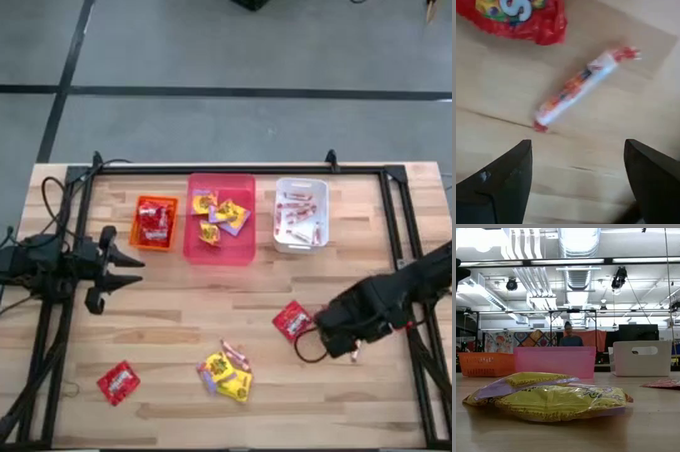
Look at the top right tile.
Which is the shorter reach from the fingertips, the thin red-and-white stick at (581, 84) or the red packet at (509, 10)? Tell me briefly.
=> The thin red-and-white stick is the closer one.
